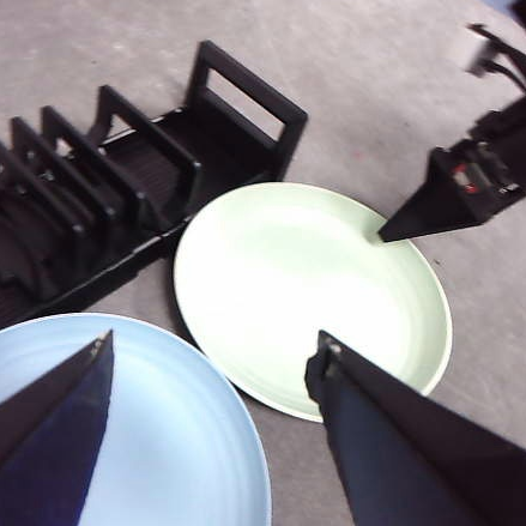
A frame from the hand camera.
### What is the vertical displacement of the blue plate at (180, 461) from the gripper axis in the gripper frame (cm)? Answer in JSON. Count down as positive.
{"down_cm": 15.8}

### right shift needed to reach the blue plate at (180, 461)? Answer in JSON.
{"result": false}

### how far r the fingers from the green plate at (282, 263)
Answer in cm. Answer in JSON.
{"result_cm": 29.5}

### Determine the axial distance between the fingertips and the blue plate at (180, 461). Answer in cm. Answer in JSON.
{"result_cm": 13.5}

